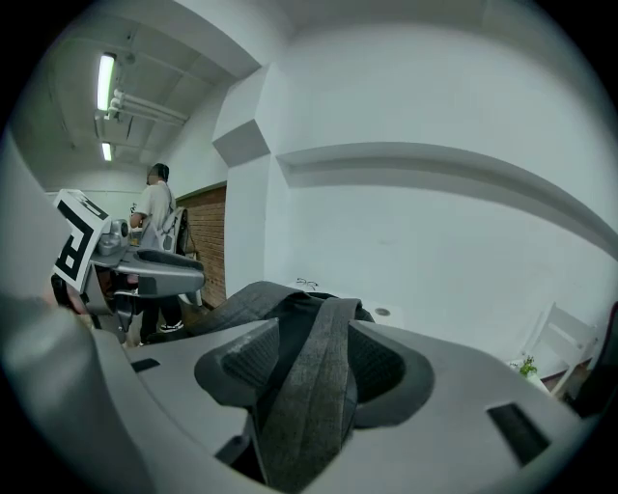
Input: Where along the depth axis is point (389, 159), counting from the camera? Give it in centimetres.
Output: 61.7 centimetres from the camera.
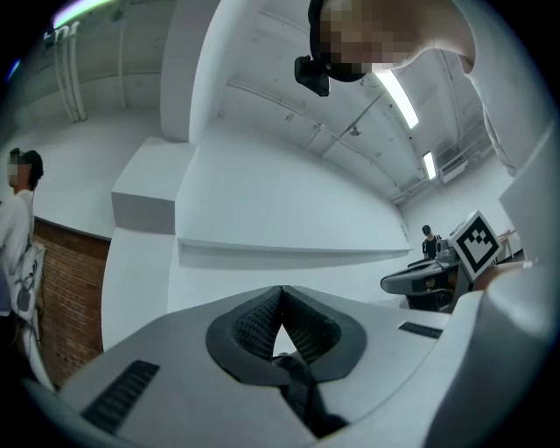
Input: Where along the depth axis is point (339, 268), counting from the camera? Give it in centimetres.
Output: 139.8 centimetres from the camera.
